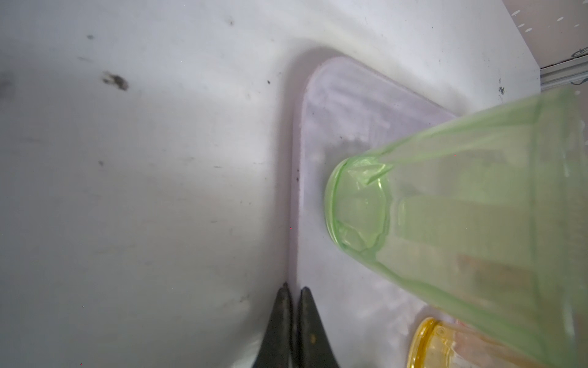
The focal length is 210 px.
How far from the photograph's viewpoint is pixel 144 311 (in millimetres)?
70

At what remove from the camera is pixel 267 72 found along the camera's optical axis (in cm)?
9.4

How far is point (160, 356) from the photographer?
2.85 inches

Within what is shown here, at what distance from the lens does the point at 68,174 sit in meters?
0.060

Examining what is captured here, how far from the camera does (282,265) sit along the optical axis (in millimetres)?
99

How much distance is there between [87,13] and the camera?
0.206 feet

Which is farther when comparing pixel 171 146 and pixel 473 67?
pixel 473 67

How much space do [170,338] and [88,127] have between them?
2.80 inches

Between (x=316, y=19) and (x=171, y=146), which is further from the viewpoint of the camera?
(x=316, y=19)

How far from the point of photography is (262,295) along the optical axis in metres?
0.094

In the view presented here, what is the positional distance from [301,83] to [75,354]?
12.3cm

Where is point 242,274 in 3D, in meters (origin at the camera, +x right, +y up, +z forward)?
(-0.022, -0.038, 0.089)

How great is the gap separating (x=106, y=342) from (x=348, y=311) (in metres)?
0.108

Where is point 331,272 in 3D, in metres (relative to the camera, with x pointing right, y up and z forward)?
(0.021, -0.048, 0.113)

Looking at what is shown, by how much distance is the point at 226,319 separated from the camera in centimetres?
8.5

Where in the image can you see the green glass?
[446,207]

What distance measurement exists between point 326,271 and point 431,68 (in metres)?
0.192
